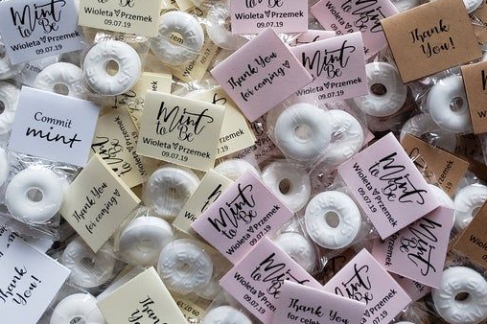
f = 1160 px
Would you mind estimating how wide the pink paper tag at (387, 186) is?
3.3 cm.
